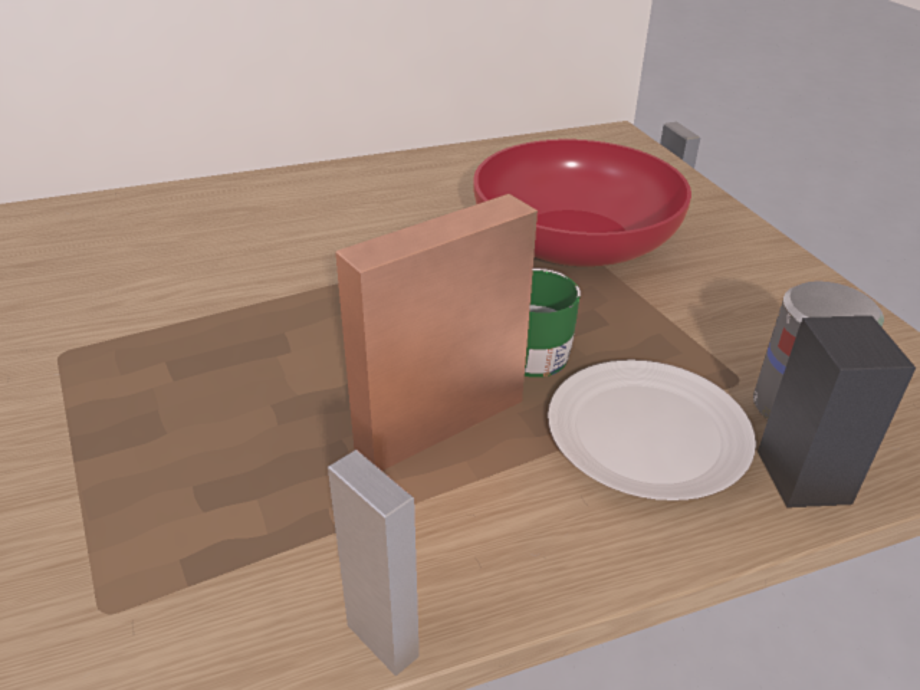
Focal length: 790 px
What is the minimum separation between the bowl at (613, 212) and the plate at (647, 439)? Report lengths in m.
0.133
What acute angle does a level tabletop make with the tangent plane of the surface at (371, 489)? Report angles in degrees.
0
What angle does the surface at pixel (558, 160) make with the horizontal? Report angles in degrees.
70
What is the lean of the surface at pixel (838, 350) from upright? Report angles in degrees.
89
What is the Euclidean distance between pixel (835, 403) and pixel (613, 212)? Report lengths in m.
0.470
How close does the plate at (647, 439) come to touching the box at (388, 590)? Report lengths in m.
0.188
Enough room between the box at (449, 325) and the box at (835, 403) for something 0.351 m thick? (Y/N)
N
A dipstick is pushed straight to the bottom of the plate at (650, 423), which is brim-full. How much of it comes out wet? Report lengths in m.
0.009
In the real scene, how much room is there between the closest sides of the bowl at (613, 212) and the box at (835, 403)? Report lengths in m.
0.244
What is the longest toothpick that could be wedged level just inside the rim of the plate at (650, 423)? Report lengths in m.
0.163
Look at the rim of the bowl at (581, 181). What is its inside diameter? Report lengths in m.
0.229
